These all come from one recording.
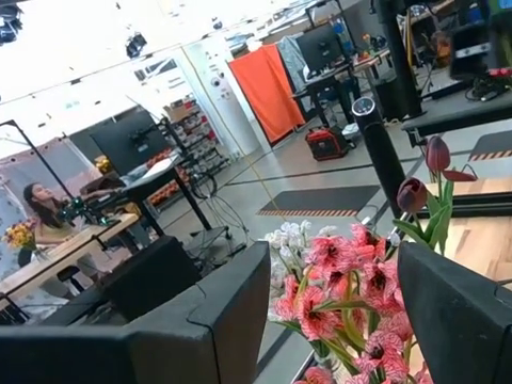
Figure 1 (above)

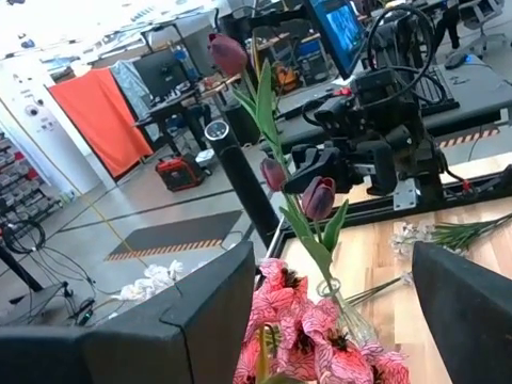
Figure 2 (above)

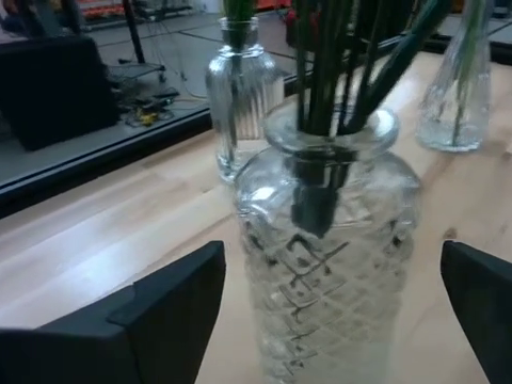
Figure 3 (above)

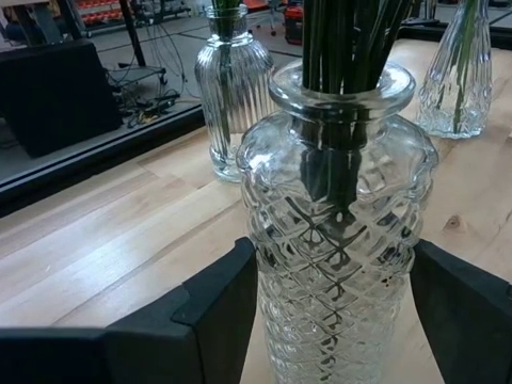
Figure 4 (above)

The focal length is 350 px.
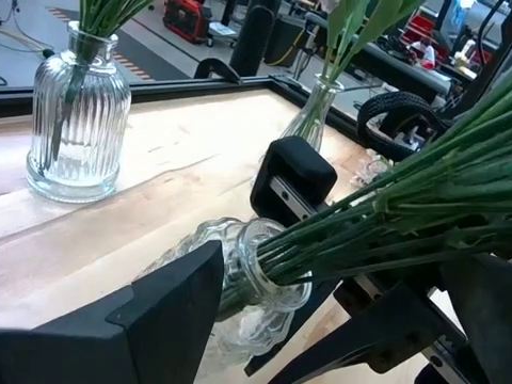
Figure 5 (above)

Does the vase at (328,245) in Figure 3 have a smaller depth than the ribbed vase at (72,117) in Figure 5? yes
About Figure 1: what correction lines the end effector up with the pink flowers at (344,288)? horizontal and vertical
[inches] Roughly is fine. right: 1, down: 3
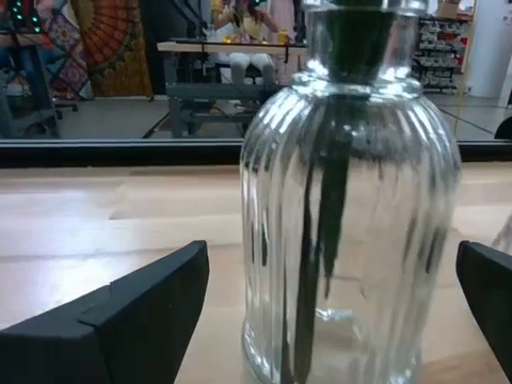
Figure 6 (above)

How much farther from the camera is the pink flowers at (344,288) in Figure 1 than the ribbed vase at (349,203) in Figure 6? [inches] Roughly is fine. 5
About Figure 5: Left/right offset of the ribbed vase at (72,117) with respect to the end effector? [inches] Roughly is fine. left: 7
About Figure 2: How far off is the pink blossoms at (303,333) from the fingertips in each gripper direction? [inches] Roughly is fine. left: 0, down: 2, forward: 1
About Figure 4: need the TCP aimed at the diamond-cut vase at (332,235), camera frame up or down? up
